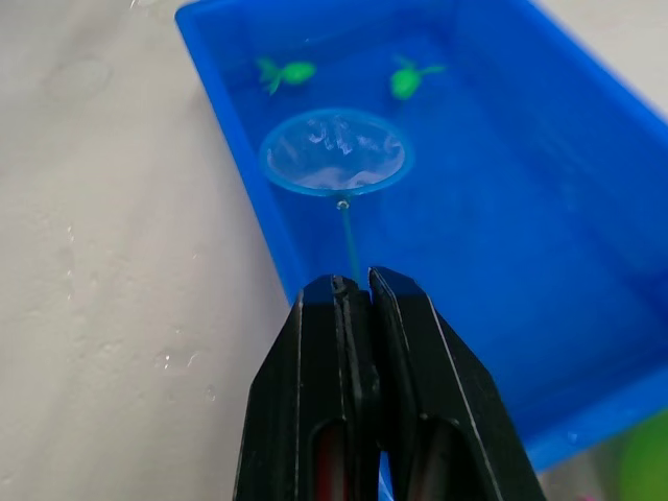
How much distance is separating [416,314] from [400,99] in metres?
0.247

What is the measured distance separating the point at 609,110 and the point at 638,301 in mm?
100

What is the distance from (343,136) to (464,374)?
185 mm

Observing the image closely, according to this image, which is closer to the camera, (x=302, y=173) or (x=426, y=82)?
(x=302, y=173)

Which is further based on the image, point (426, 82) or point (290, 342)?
point (426, 82)

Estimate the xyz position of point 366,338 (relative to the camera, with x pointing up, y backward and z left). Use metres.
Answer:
(-0.015, -0.068, -0.006)

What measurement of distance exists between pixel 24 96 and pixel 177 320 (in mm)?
264

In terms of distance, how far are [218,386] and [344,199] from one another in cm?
12.4

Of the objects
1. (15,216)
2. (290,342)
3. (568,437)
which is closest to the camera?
(290,342)

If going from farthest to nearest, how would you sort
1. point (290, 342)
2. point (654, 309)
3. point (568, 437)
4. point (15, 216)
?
point (15, 216) > point (654, 309) > point (568, 437) > point (290, 342)

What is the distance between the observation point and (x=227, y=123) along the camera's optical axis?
0.730ft

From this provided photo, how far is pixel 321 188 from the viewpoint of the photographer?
0.209 metres

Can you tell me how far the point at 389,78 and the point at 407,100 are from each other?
2.4 centimetres

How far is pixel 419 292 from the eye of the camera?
0.075 meters

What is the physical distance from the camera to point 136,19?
1.269 ft

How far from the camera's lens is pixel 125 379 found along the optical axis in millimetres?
231

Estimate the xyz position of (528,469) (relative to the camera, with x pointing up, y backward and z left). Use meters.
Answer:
(-0.030, -0.054, -0.026)

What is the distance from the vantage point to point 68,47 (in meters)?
0.376

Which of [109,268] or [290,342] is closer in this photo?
[290,342]

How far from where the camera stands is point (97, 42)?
37.7cm

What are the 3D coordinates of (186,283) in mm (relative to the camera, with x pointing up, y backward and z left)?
(-23, -256, 92)

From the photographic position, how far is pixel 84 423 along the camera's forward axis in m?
0.221

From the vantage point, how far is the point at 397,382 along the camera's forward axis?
61 mm
